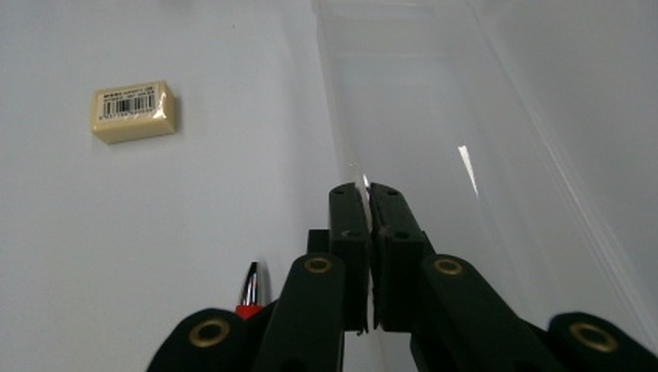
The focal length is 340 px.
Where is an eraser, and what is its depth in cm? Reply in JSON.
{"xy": [134, 110], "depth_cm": 15.0}
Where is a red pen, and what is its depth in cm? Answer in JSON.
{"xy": [255, 278], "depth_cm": 13.2}
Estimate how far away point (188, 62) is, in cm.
17.7
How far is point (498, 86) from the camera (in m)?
0.17
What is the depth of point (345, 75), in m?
0.17
